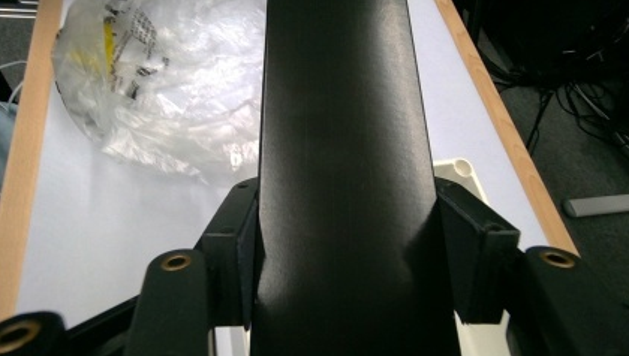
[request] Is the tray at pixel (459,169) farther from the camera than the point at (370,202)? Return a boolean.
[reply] true
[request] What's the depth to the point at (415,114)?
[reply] 94 millimetres
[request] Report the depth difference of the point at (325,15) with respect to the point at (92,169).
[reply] -189 millimetres
